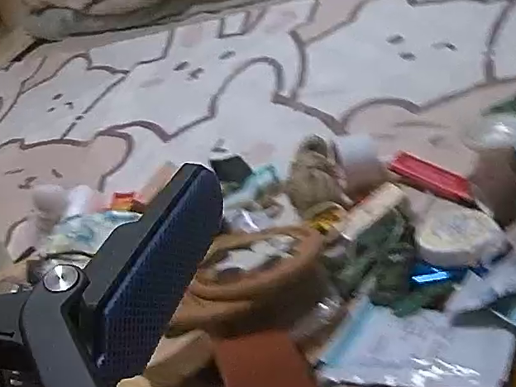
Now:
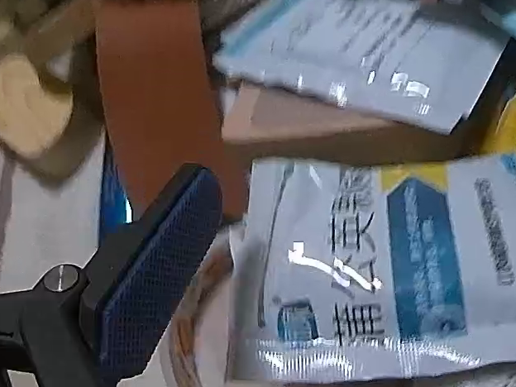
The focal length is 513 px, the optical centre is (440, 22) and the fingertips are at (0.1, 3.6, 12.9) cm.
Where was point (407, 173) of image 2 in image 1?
out of view
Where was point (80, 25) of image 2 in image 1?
[198, 356]
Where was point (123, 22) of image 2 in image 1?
[237, 354]
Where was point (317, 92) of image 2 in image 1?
[403, 385]
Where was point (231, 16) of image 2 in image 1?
[314, 337]
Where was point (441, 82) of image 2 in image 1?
[482, 364]
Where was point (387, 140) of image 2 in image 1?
out of view
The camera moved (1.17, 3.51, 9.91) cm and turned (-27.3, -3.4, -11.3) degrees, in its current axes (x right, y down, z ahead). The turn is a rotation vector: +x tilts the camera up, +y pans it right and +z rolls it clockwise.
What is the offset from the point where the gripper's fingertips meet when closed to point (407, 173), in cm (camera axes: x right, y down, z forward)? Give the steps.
Match in image 1: out of view, so can't triangulate
Depth ≈ 13.2 cm
Right of the camera = (x - centre x) · depth / focal length = (407 - 440) · 13.2 / 513 = -0.8 cm
Down from the camera = (y - centre y) · depth / focal length = (173 - 22) · 13.2 / 513 = 3.9 cm
From the fingertips = (right, down, depth) - fingertips = (-0.8, 3.9, 13.2) - (0.1, 3.6, 12.9) = (-0.9, 0.3, 0.3) cm
Between the fingers? yes
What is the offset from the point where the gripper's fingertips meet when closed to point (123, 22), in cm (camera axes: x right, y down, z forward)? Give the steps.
Match in image 1: (237, 354)
Lens distortion: too large to triangulate
Depth ≈ 17.6 cm
Right of the camera ≈ -12.6 cm
Down from the camera ≈ 0.0 cm
From the fingertips = (right, down, depth) - fingertips = (-12.6, 0.0, 17.6) - (0.1, 3.6, 12.9) = (-12.7, -3.6, 4.7) cm
Between the fingers? no
